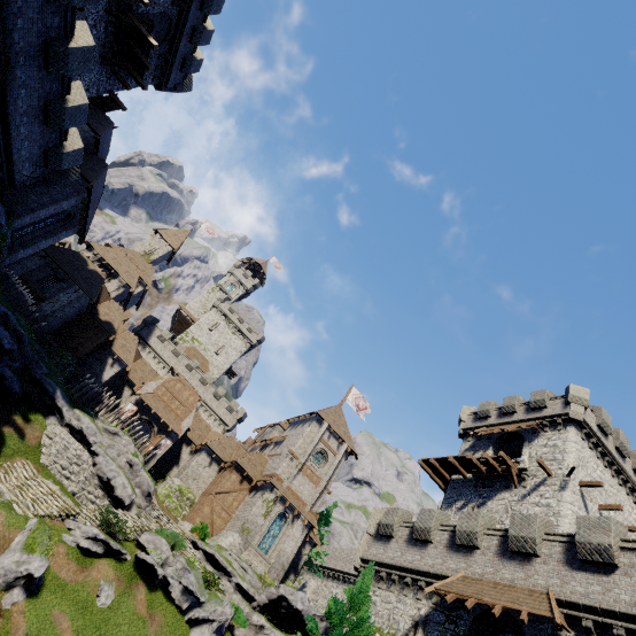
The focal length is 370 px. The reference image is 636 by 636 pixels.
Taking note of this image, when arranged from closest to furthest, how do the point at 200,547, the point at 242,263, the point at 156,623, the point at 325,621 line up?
1. the point at 156,623
2. the point at 325,621
3. the point at 200,547
4. the point at 242,263

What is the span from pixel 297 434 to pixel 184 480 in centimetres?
1241

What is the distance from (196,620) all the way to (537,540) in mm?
19790

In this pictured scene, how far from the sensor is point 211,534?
112 ft

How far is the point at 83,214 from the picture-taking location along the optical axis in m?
25.2

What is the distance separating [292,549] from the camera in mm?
34602

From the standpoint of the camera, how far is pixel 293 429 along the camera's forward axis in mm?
43398

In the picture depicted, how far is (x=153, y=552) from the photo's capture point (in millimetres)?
22123

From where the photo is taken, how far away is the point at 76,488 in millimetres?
25491

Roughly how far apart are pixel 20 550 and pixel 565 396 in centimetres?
3631

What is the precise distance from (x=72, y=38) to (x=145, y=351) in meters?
45.1

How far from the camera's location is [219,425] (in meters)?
55.8

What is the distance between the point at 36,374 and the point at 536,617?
101 ft

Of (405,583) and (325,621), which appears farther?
(325,621)

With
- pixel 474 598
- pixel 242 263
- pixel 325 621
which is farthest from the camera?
pixel 242 263

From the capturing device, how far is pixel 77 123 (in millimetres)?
17715

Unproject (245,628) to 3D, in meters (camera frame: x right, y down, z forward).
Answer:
(-5.09, 21.49, 25.72)

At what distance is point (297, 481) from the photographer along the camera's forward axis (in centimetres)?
3753

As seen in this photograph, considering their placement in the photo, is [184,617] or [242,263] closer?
[184,617]

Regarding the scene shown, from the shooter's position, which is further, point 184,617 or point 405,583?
point 184,617

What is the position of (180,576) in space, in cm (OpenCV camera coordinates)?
(-846, 1588, 2269)

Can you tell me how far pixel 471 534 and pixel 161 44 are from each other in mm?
37740

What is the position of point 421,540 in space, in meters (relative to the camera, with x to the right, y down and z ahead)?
(6.00, 12.88, 21.62)
